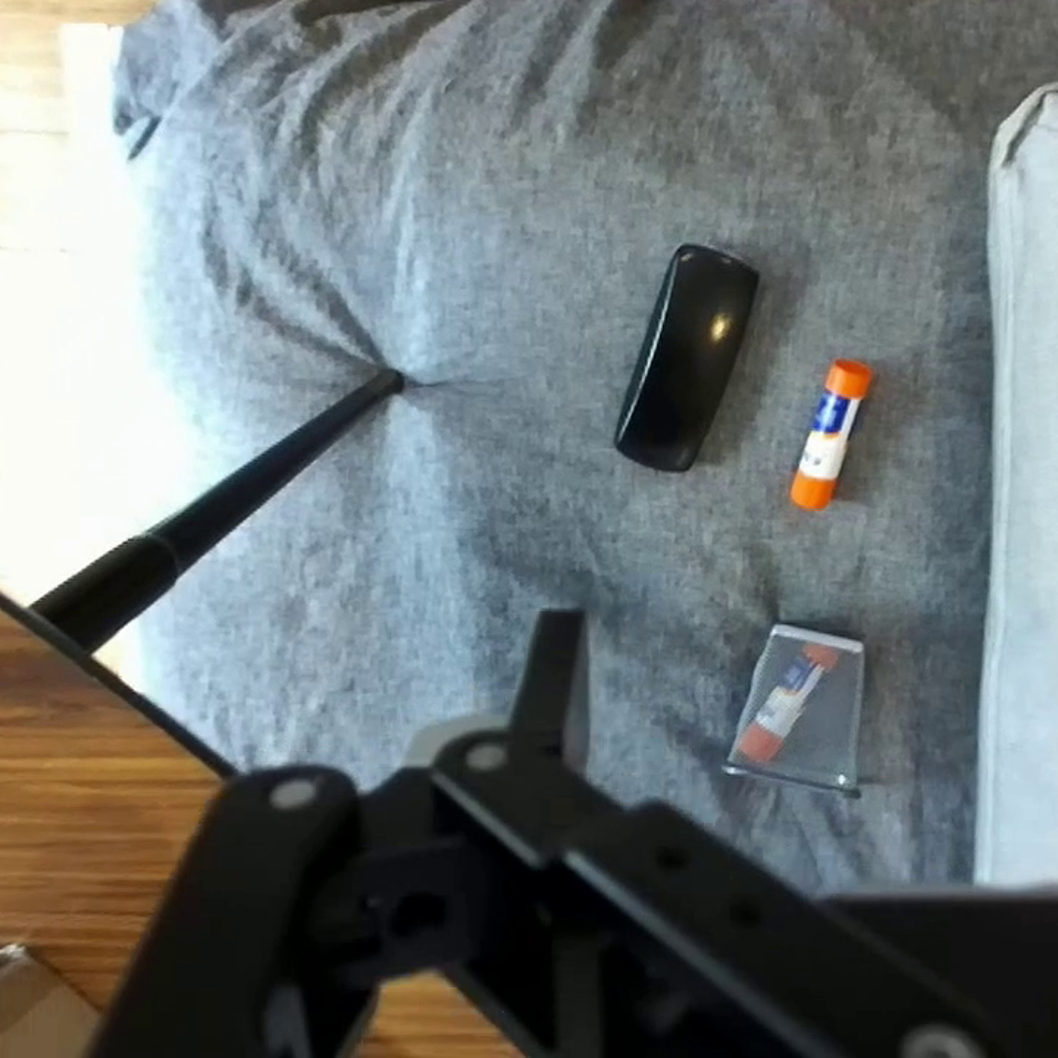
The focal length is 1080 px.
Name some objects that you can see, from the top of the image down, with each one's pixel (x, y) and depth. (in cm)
1. orange glue stick: [822, 457], 73.8 cm
2. orange glue stick: [775, 719], 78.7 cm
3. clear plastic box: [798, 722], 78.3 cm

